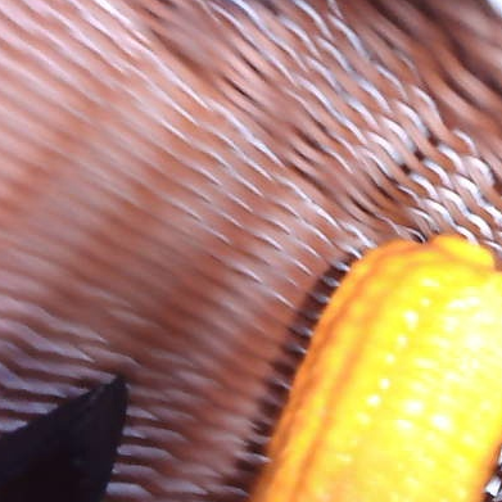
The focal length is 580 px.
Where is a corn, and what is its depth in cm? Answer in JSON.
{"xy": [399, 411], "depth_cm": 8.7}
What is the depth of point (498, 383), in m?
0.09
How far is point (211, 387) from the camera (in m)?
0.11
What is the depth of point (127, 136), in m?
0.10
